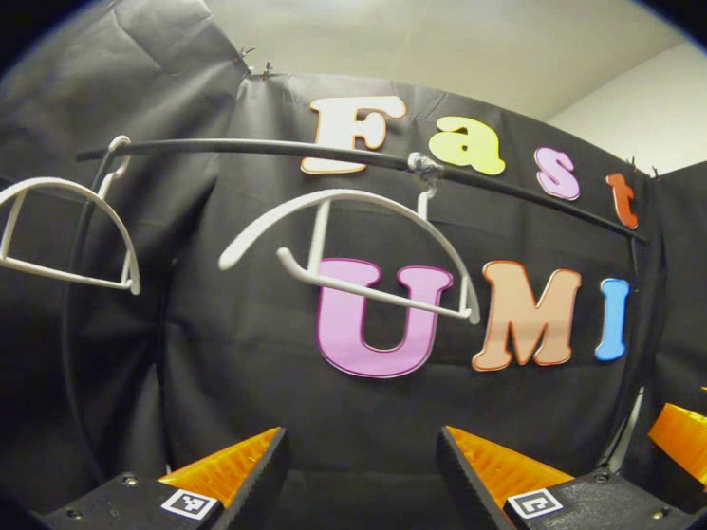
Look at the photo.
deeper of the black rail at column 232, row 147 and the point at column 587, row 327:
The point at column 587, row 327
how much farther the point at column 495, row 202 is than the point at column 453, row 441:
0.562 metres
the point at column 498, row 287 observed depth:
0.616 metres
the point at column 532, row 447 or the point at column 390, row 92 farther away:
The point at column 390, row 92
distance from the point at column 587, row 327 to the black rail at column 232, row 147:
0.875 metres
